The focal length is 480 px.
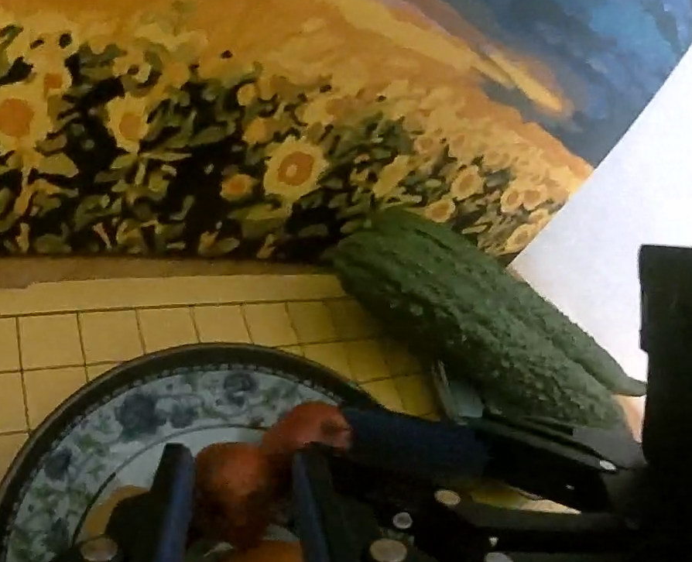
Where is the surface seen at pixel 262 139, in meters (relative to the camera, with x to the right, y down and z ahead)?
(-0.030, -0.054, 0.174)

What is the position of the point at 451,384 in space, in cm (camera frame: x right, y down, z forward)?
(5.7, 5.3, 24.4)

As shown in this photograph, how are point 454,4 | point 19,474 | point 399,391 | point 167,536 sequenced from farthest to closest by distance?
point 399,391 → point 454,4 → point 19,474 → point 167,536

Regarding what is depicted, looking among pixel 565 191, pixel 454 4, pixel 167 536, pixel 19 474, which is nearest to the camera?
pixel 167 536

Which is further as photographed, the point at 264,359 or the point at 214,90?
the point at 264,359

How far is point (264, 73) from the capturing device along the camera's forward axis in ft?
0.50

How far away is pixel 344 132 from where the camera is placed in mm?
189

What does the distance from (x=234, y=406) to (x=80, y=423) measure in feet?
0.19

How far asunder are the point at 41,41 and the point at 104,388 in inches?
4.30

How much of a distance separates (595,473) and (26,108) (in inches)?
9.01

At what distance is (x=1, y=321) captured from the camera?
5.38 inches

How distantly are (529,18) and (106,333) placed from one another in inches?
8.65

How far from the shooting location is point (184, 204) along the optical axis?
18.1 centimetres

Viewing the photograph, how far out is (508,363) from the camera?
21.7 centimetres

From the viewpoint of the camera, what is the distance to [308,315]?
22.3cm

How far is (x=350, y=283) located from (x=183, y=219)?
73mm

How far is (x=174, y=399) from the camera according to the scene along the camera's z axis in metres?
0.15

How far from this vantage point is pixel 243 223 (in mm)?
204

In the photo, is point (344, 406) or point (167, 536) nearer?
point (167, 536)

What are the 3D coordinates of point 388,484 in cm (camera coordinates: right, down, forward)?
(1.4, 5.7, 12.7)

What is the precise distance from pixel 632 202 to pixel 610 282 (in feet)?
0.25

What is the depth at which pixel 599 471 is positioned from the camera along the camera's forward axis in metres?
0.15

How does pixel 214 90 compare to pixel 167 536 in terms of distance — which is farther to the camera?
pixel 214 90
